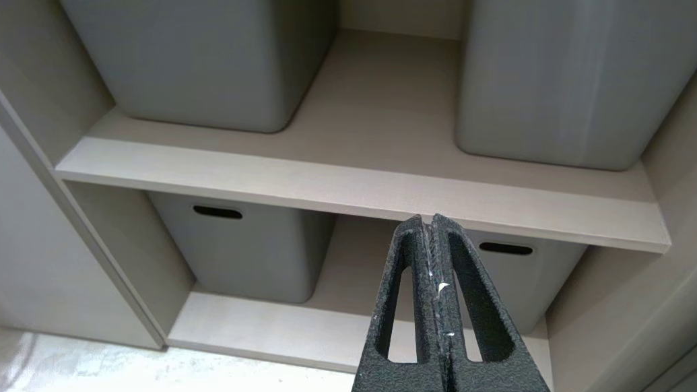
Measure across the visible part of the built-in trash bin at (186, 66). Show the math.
True span ~ 28.1 cm
Opposite edges: (96, 66), (319, 66)
Span in pixels = 319 - 96 = 223 px
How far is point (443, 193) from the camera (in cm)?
51.1
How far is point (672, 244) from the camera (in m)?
0.476
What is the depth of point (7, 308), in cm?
78.5
